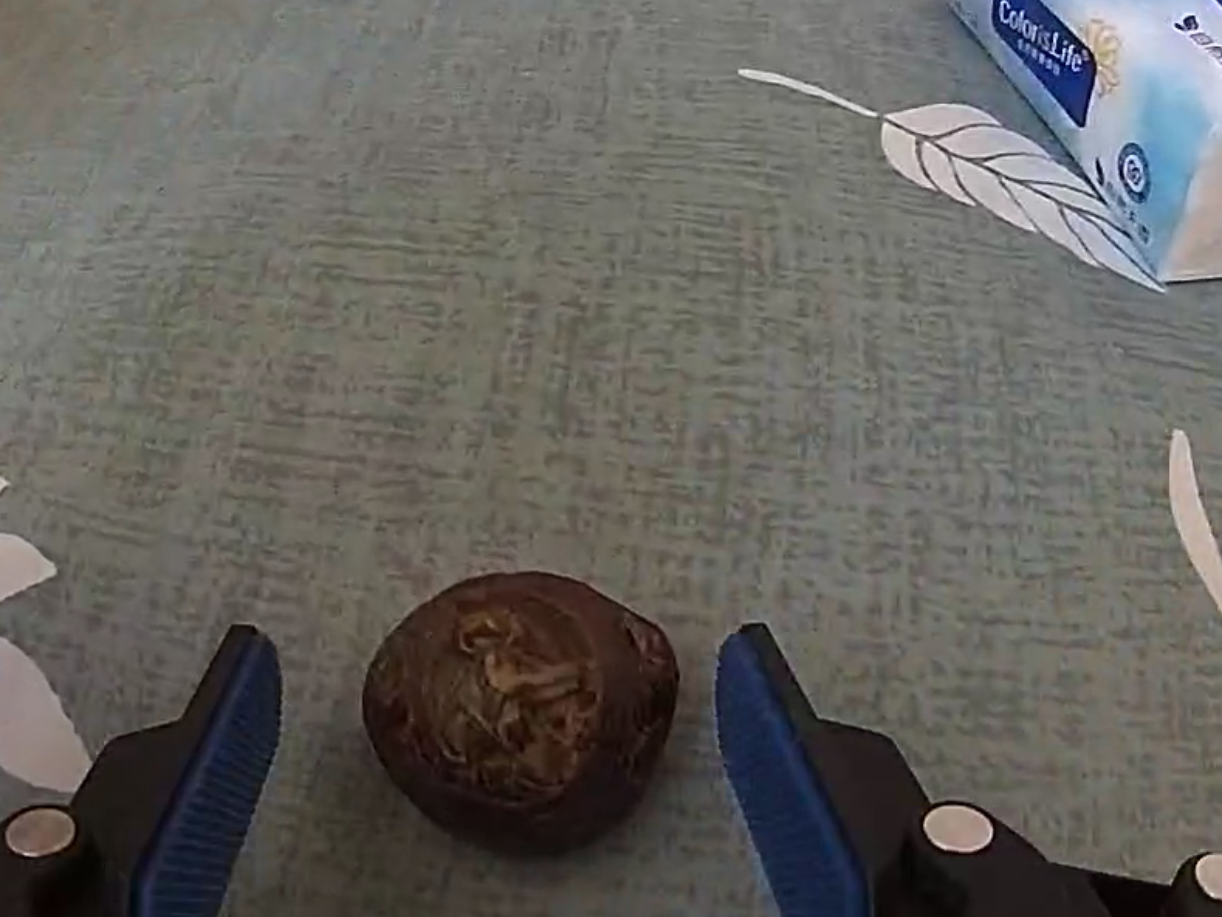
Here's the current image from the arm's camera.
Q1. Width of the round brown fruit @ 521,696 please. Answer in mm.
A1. ~39 mm

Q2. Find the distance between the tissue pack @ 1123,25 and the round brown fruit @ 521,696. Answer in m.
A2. ~0.185 m

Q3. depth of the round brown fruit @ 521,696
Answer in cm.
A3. ~11.3 cm

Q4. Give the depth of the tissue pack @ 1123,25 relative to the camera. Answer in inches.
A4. ~6.3 in

